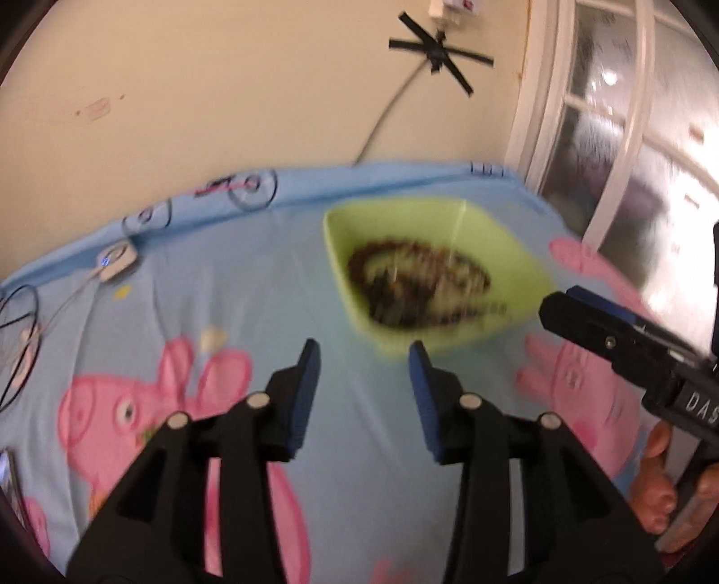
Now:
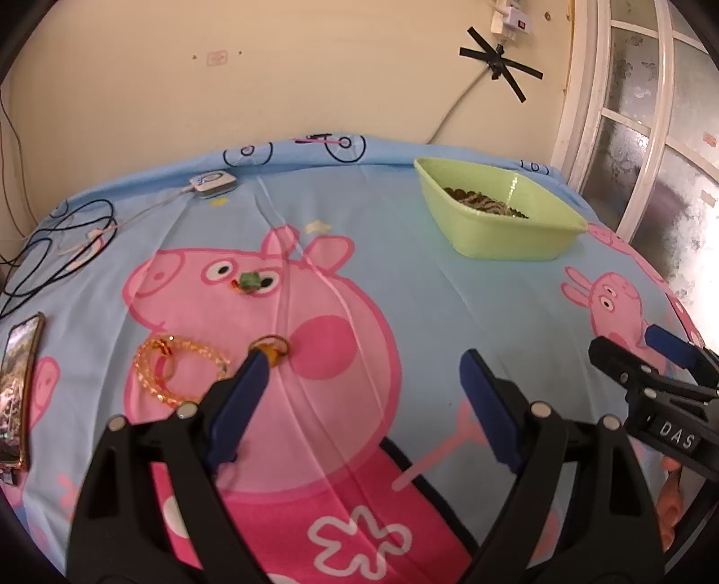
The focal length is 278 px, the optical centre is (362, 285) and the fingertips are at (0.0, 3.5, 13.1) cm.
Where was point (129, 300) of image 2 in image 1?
[64, 445]
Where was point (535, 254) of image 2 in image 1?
[485, 333]
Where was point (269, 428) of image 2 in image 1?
out of view
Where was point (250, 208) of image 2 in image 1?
[147, 307]
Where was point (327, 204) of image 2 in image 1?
[225, 292]
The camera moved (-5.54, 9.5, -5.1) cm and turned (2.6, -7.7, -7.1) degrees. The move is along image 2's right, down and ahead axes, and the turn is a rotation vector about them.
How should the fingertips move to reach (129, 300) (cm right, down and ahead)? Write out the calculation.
Match in image 1: (64, 445)
Lens distortion: too large to triangulate
Estimated depth ≈ 17.1 cm
Right of the camera ≈ -19.6 cm
Down from the camera ≈ 1.2 cm
Offset = (right, down, depth) - fingertips = (-19.6, 1.2, 17.1) - (0.0, 3.5, 13.1) = (-19.6, -2.3, 4.0) cm
Would the fingertips close on that exact spot? no
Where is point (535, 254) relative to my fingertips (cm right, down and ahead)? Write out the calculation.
Match in image 1: (485, 333)
Lens distortion: too large to triangulate
Estimated depth ≈ 23.6 cm
Right of the camera ≈ 17.2 cm
Down from the camera ≈ -3.1 cm
Offset = (right, down, depth) - fingertips = (17.2, -3.1, 23.6) - (0.0, 3.5, 13.1) = (17.2, -6.6, 10.5) cm
Would the fingertips close on that exact spot? no
